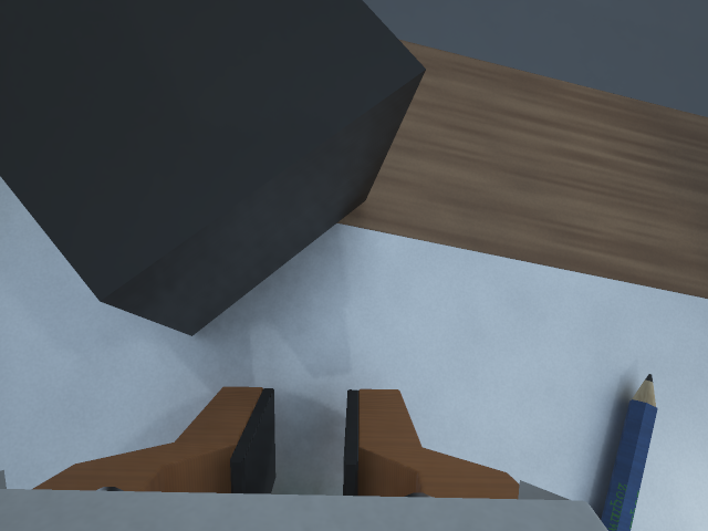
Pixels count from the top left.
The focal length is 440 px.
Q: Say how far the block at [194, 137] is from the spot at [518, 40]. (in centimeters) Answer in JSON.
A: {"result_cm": 132}
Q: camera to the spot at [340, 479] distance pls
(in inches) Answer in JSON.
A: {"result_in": 5}
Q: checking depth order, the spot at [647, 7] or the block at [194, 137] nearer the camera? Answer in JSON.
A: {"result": "block at [194, 137]"}
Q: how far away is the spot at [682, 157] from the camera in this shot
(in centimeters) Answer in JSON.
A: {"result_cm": 16}
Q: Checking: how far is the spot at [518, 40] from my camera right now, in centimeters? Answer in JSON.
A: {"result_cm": 117}
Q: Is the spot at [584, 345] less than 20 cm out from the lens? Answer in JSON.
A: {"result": true}
